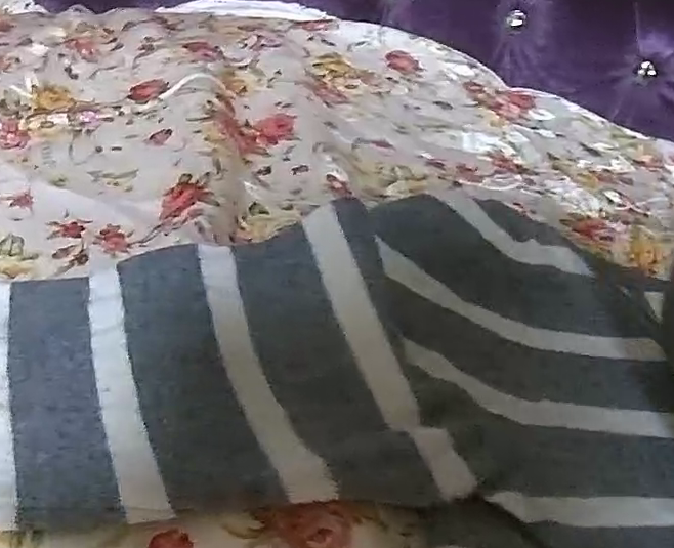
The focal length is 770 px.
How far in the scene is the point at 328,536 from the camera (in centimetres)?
20.3

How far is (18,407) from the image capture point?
0.218 meters

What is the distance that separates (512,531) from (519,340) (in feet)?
0.284

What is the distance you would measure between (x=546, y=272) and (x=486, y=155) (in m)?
0.141

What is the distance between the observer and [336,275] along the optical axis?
256mm

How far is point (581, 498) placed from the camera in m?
0.224

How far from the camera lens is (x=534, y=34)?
1.698ft

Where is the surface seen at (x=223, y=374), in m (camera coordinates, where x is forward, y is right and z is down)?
(0.230, -0.035, 0.030)

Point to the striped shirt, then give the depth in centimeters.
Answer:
(258, 374), 23.1 centimeters

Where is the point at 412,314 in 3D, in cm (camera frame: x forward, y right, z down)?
(27.9, 2.7, 1.5)

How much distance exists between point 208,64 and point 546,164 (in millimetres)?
202

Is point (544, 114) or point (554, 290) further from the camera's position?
point (544, 114)

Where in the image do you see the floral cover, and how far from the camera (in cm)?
(33, 149), 33.8 cm

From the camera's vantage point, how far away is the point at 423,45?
51.9 centimetres

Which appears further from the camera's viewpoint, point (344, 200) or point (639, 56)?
point (639, 56)

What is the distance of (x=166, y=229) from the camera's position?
29.5 cm

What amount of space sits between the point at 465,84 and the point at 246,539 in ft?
1.242

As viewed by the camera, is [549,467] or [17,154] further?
[17,154]

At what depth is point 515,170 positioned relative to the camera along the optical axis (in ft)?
1.373
